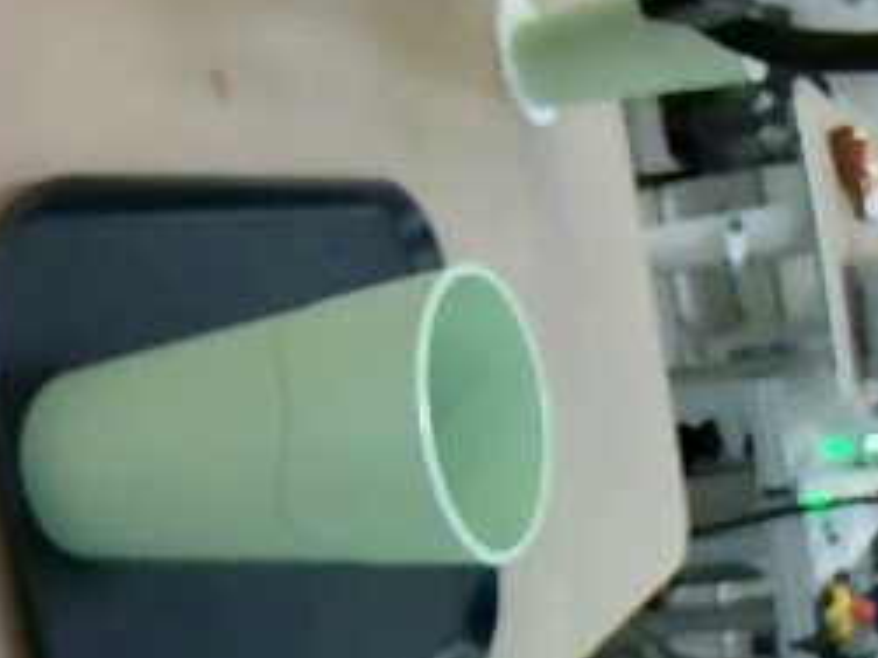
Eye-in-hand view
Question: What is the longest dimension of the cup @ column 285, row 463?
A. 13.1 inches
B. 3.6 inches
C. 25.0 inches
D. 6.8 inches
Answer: D

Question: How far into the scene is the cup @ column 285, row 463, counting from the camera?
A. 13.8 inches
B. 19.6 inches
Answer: A

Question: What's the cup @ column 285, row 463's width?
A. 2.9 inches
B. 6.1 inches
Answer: A

